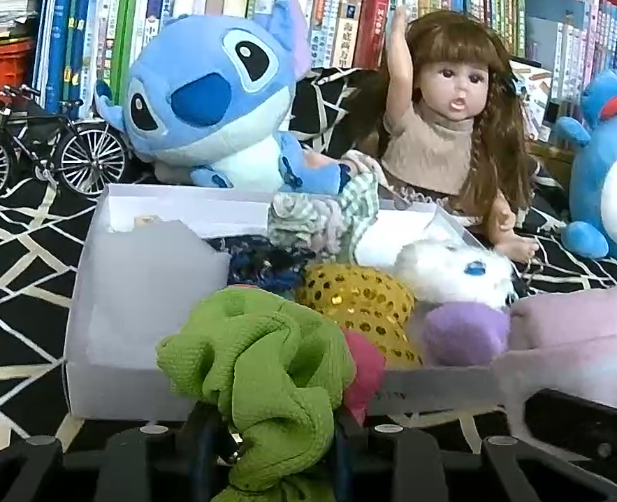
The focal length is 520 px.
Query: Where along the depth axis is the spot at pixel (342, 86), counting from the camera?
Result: 0.530 m
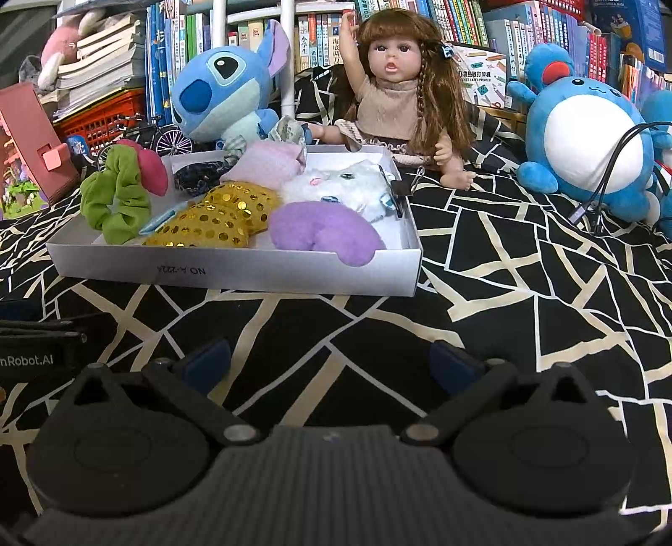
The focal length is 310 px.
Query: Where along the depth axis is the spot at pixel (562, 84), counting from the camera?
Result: 0.285 m
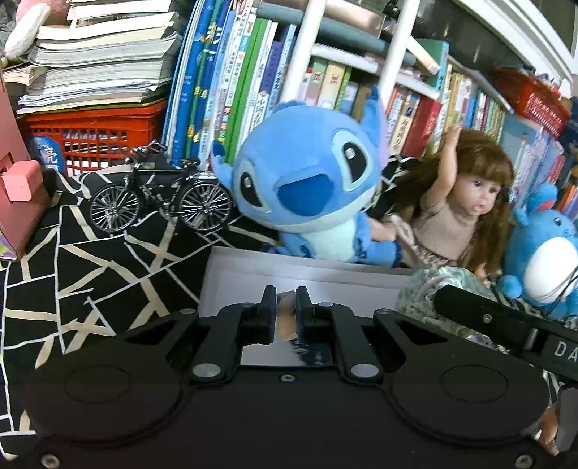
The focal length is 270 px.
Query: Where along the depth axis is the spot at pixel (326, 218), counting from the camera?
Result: 0.241 m
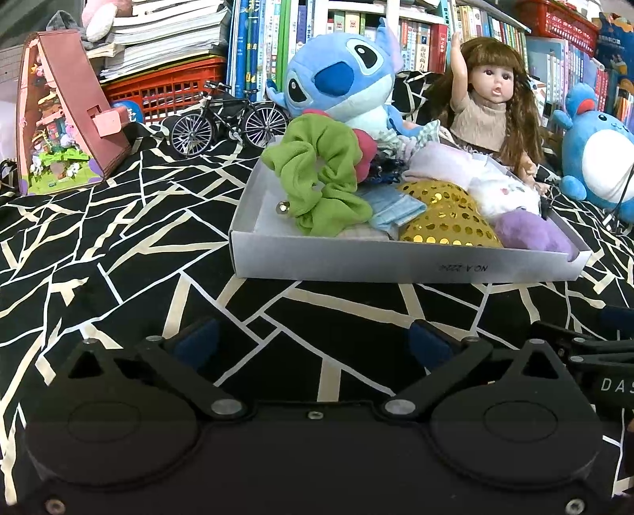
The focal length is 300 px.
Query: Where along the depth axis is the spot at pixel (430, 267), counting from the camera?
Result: 0.178 m
